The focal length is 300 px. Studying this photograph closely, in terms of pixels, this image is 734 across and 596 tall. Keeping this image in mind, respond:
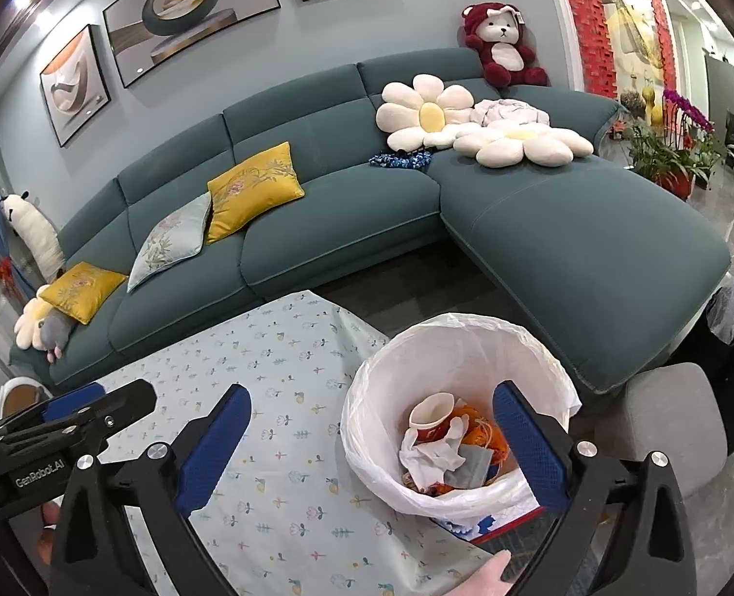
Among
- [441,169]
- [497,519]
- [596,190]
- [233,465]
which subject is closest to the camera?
[233,465]

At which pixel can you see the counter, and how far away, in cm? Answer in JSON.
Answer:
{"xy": [274, 366], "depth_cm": 44.9}

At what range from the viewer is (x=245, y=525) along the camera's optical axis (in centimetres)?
26.2

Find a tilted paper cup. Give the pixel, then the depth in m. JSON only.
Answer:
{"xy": [432, 411], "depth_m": 0.443}

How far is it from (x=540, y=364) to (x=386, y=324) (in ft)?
2.55

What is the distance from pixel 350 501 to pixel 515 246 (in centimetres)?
58.4

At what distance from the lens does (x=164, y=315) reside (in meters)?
0.91

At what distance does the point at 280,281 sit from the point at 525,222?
0.74 metres

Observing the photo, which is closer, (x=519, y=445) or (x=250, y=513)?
(x=519, y=445)

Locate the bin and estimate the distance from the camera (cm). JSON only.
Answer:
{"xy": [463, 345], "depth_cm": 40.4}

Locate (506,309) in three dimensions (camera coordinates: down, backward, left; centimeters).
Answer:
(4.0, -96.0, -47.7)

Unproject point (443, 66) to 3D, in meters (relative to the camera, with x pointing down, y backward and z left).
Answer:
(-1.235, -1.213, -0.397)

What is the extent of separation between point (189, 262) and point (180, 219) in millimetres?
236

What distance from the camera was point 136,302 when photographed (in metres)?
0.94

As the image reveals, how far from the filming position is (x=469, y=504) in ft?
0.69

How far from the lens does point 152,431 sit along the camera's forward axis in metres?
0.40

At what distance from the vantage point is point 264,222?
1006 mm

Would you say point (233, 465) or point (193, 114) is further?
point (193, 114)

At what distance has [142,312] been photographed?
2.974ft

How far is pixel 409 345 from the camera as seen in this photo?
0.39 meters
